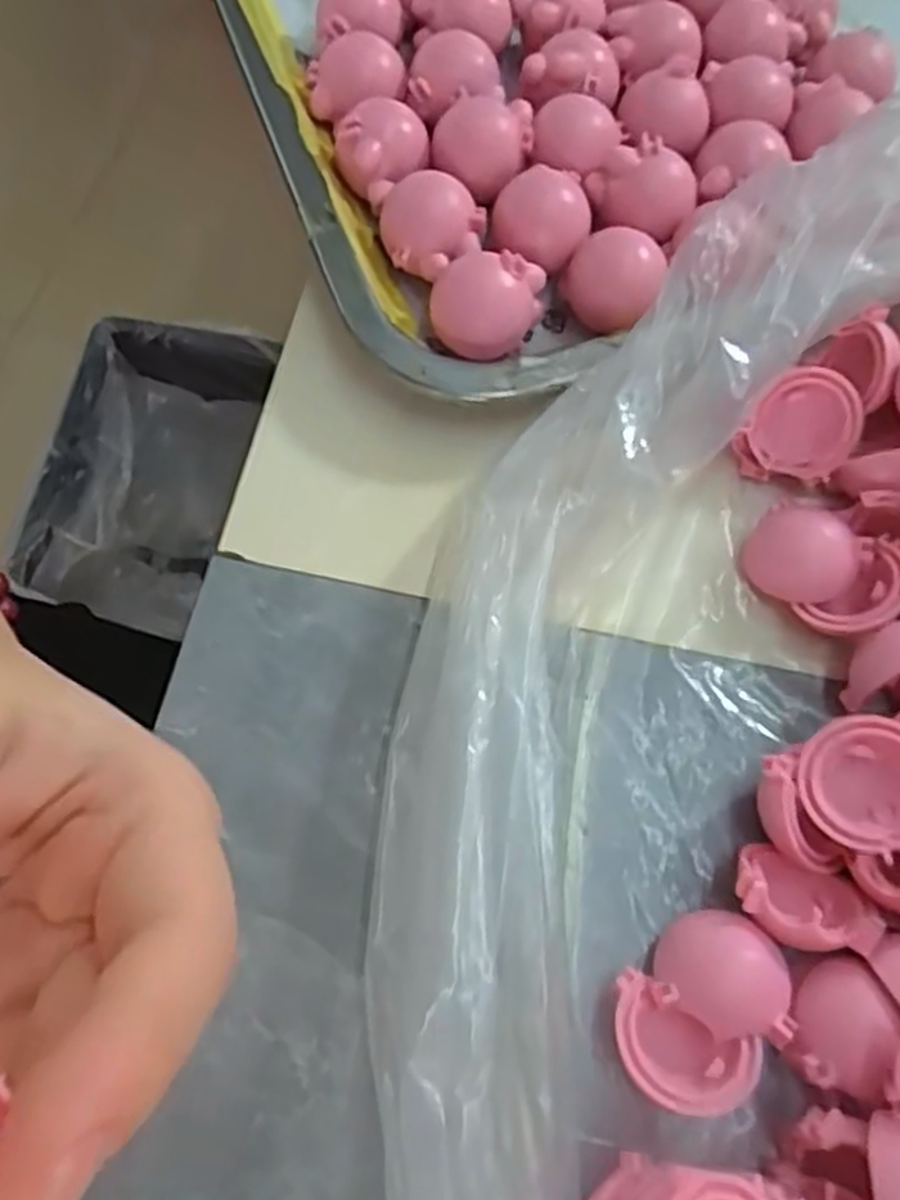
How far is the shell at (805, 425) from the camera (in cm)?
24.1
